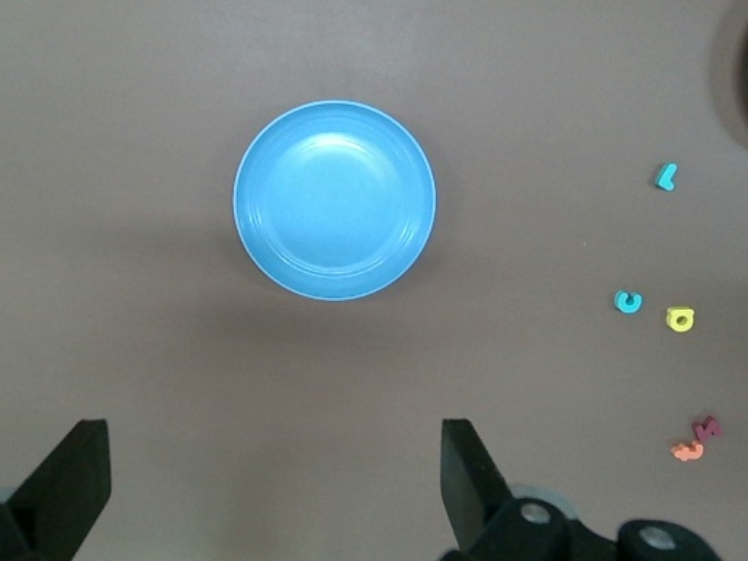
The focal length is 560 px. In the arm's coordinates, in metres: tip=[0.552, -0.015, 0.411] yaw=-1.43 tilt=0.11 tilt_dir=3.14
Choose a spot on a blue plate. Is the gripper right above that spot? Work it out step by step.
Blue plate: at (334, 194)
Spot straight below the gripper: (308, 201)
Gap right in the picture ≈ 0.027 m
Gap up in the picture ≈ 0.007 m
Picture right, in the arm's axes = (cos(yaw), sin(yaw)) = (cos(-1.43), sin(-1.43)) = (0.140, -0.990)
Picture up, in the arm's axes = (-sin(yaw), cos(yaw)) = (0.990, 0.140)
Move = gap right × picture right + gap up × picture up = 0.027 × (0.140, -0.990) + 0.007 × (0.990, 0.140) = (0.011, -0.026) m
Goal = tip + move = (0.552, -0.015) + (0.011, -0.026) = (0.563, -0.041) m
Distance to move = √(0.011² + (-0.026)²) = 0.028 m
Lined up (within 0.02 m)? 0.028 ≥ 0.02, so no
